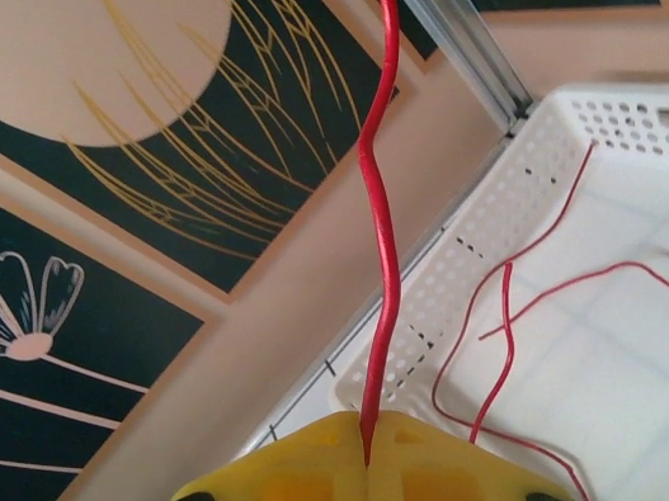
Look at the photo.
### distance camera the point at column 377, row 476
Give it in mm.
Its depth is about 67 mm.

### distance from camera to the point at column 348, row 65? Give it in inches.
21.3 in or so.

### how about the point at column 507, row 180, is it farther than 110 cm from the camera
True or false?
false

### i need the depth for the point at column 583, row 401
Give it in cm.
Somewhere near 34.6 cm.

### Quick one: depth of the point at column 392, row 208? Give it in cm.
Roughly 62.0 cm.

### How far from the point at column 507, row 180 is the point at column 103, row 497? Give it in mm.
It's about 605 mm.

